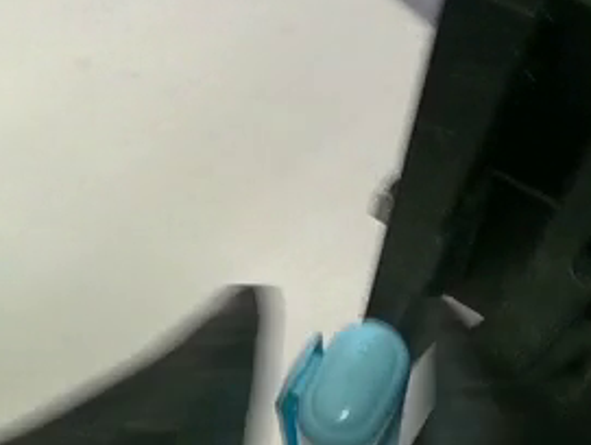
**Compute the depth of the point at x=206, y=110 in camera coordinates. No need to be exact.**
67 centimetres

**Tell me the distance from the viewpoint to the point at x=352, y=188. No need to be exact.**
67 centimetres

**Depth of the point at x=40, y=376 from the viewer? No need to be exact.**
53 centimetres

